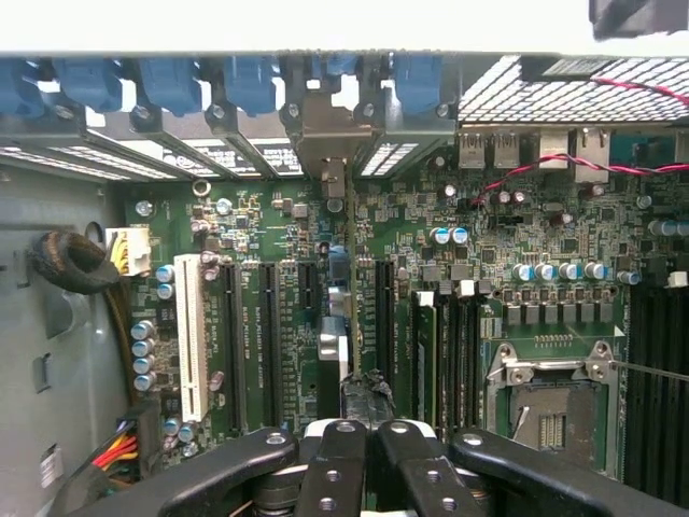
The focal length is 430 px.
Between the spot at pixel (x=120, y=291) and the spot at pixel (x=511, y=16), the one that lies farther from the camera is the spot at pixel (x=120, y=291).
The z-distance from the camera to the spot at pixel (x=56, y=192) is 18 cm.
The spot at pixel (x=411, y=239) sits 23 cm from the camera.
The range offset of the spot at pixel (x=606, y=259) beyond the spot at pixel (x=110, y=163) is 7 cm.
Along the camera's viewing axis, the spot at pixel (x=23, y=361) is 16 cm out.
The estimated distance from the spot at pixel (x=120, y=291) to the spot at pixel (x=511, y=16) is 22 cm.
